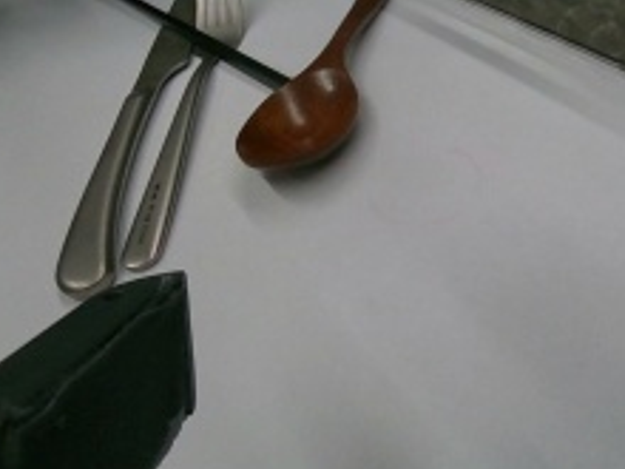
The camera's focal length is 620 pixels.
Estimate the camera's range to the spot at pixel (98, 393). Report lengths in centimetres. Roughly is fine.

7

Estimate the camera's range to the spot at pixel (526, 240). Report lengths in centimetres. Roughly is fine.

18

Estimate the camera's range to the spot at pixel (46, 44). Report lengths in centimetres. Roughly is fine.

36

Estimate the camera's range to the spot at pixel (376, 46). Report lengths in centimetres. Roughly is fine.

28

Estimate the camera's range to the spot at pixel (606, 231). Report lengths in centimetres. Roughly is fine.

17

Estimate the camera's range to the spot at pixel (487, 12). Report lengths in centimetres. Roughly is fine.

27

